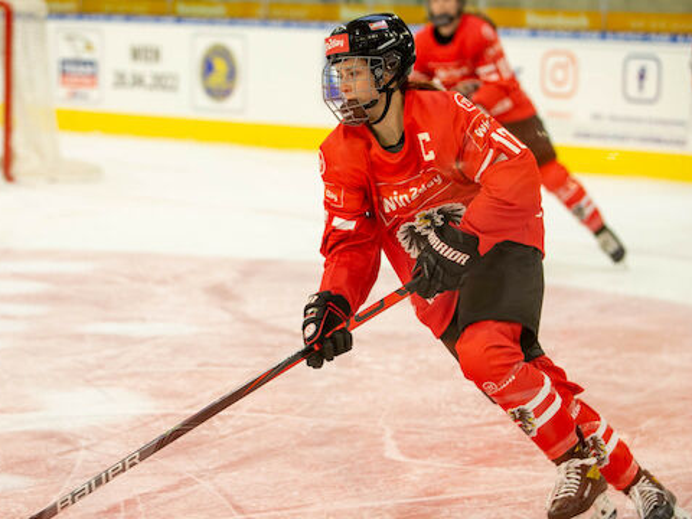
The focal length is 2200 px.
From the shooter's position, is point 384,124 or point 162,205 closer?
point 384,124

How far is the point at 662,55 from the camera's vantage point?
50.1ft

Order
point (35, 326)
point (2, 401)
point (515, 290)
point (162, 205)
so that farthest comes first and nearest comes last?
point (162, 205) → point (35, 326) → point (2, 401) → point (515, 290)

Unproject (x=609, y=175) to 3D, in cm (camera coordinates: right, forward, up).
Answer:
(190, 1589, 61)

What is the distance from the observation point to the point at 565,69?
15.9 meters

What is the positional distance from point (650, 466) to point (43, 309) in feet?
11.7

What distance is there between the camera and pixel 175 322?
26.8ft

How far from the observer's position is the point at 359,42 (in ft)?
14.5

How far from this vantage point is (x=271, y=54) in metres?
18.4

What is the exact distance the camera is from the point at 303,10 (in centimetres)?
1939

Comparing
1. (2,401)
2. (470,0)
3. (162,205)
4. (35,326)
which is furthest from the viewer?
(470,0)

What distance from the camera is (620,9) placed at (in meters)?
16.8

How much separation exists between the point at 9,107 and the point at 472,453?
33.1 ft

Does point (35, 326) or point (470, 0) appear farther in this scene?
point (470, 0)

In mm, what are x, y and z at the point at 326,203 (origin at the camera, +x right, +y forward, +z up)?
(-42, 4734, 120)

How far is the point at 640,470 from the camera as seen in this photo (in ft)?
15.0

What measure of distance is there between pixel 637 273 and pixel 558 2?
7594mm

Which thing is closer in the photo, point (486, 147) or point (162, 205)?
point (486, 147)

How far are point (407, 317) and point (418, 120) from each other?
4.11 metres

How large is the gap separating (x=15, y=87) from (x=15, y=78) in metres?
0.08

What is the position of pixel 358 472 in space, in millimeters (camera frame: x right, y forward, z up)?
(30, 5360, -519)

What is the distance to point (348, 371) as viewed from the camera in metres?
7.06

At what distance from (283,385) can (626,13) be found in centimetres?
1053
